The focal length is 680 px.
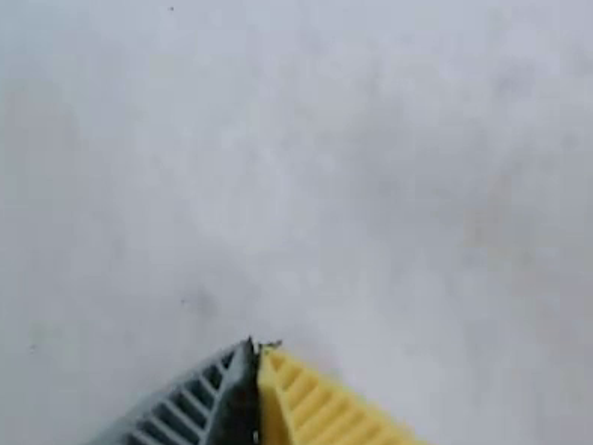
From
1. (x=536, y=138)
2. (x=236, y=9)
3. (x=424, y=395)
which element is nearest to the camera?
(x=424, y=395)

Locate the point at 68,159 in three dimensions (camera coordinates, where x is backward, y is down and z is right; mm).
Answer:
(-187, -17, -62)

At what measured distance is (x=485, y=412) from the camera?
15.4 centimetres

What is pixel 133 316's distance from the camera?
0.169 metres

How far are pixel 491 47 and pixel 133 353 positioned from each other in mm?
125

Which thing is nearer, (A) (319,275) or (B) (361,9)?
(A) (319,275)

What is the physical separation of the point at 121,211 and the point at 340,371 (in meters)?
0.071

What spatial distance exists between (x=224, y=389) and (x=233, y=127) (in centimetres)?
9.4

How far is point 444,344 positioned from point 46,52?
14.0cm

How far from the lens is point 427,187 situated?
175 mm

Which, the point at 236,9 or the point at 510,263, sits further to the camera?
the point at 236,9

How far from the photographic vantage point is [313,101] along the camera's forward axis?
0.187 meters

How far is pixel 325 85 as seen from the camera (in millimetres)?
189

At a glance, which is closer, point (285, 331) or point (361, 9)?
point (285, 331)

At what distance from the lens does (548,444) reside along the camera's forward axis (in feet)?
0.493

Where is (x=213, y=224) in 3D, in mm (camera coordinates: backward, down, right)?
(-176, 0, -22)

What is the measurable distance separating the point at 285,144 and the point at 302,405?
9.1cm

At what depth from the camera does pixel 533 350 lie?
15.8 centimetres

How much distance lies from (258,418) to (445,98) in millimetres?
106

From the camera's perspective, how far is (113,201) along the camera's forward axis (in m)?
0.181

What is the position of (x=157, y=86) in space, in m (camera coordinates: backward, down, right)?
(-0.193, -0.038, -0.039)

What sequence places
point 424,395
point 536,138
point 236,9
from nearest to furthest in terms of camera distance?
point 424,395, point 536,138, point 236,9

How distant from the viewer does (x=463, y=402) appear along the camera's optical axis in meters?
0.155
